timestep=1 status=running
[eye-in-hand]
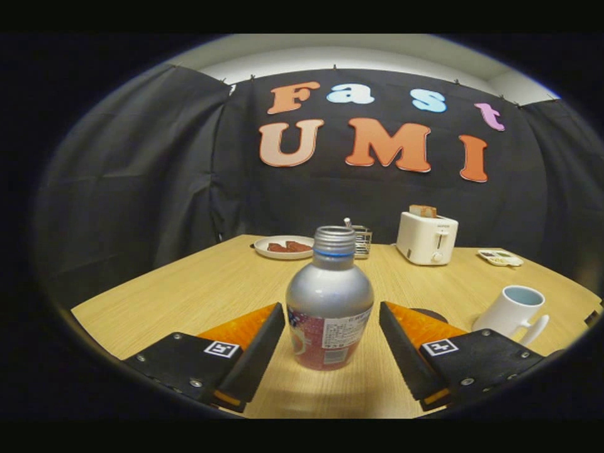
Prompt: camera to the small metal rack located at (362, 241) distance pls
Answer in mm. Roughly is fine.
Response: 605 millimetres

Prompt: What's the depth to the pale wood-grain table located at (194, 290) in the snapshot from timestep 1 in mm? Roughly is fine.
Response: 371 millimetres

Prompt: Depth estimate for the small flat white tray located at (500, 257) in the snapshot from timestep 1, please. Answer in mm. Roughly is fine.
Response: 466 millimetres

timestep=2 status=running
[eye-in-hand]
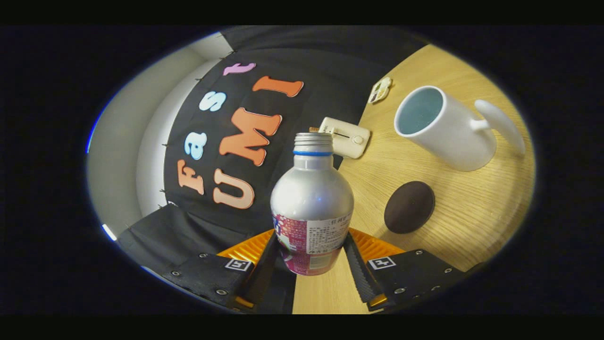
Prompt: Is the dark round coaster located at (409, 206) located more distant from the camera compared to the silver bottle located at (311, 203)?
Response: yes

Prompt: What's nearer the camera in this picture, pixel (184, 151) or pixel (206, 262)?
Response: pixel (206, 262)

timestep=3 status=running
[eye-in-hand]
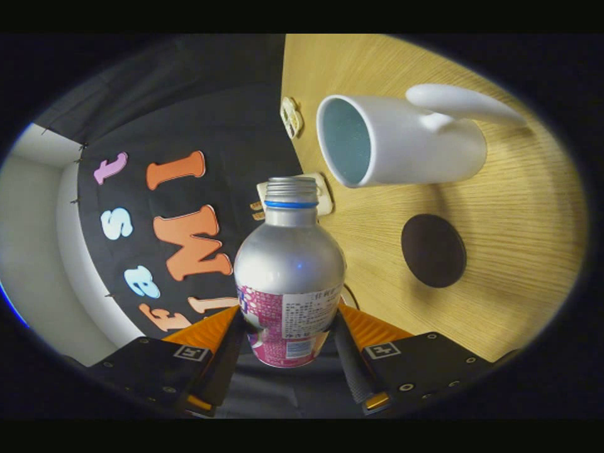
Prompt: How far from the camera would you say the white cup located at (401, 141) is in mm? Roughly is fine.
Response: 77 millimetres

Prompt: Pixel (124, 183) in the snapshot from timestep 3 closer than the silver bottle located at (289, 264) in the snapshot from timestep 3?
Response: no

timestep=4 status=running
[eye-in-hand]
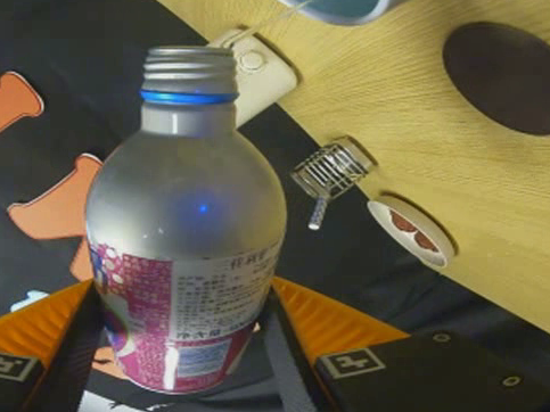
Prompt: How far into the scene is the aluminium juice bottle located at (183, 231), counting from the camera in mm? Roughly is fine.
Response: 94 millimetres

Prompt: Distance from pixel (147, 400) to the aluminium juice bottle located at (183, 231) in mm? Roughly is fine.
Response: 1143 millimetres

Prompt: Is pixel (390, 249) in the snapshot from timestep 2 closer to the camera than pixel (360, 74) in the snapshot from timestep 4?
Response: yes

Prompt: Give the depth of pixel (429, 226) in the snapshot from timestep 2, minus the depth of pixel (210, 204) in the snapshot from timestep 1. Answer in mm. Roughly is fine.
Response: -878 millimetres

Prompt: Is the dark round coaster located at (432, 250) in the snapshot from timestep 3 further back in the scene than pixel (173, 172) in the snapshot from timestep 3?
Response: no

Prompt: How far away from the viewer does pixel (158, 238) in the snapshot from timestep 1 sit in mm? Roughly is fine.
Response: 763 millimetres

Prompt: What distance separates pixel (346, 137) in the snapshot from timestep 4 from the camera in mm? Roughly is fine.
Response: 494 millimetres

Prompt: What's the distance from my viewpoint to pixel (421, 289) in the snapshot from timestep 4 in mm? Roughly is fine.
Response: 1042 millimetres

